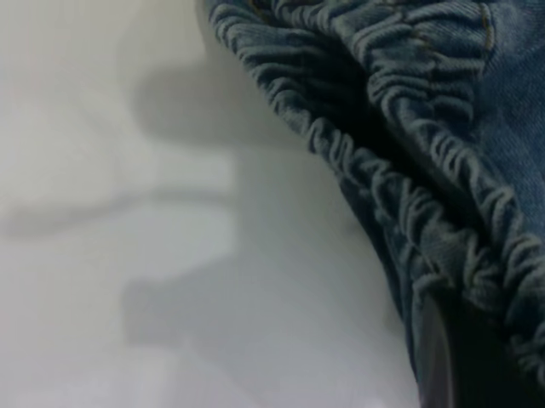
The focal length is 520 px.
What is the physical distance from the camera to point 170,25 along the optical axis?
0.835ft

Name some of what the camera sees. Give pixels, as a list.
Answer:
- gathered waistband [410, 111]

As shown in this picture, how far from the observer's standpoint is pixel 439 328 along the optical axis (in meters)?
0.112

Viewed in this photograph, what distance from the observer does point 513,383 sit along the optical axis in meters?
0.089

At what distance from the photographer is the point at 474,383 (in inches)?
3.48

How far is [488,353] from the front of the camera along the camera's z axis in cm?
9.8
